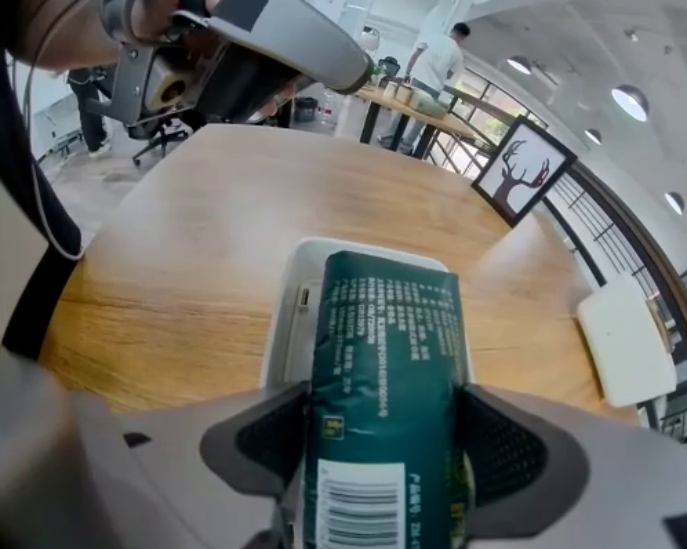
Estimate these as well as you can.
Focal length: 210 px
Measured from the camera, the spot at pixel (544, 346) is 20.1 centimeters away.
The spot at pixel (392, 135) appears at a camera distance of 195.2 centimeters.
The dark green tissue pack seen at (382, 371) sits 7.2 centimeters from the camera.
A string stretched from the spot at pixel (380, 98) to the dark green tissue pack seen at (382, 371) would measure 138.9 centimeters.
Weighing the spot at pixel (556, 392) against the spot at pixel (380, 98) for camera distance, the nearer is the spot at pixel (556, 392).
